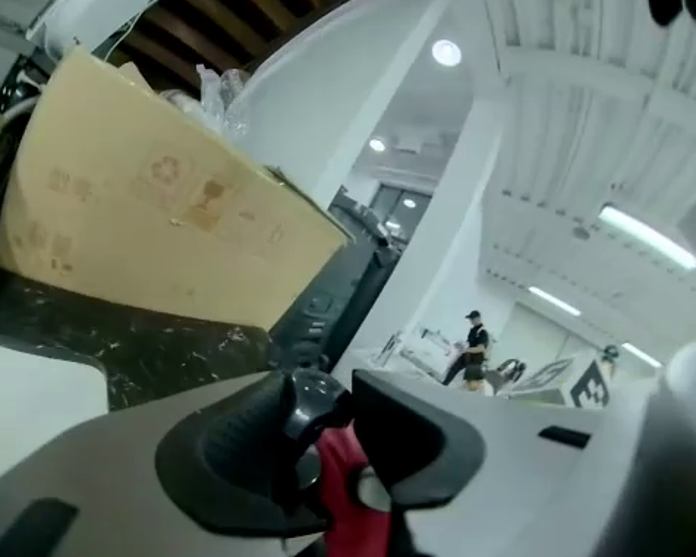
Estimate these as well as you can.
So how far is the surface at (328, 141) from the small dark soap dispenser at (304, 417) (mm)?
750 mm.
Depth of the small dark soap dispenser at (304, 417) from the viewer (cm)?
8.9 cm.
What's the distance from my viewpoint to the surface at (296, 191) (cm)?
30.5 cm.
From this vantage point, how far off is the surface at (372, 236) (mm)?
1166 mm.
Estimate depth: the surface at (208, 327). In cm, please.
31.5 cm.
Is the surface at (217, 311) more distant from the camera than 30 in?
No.
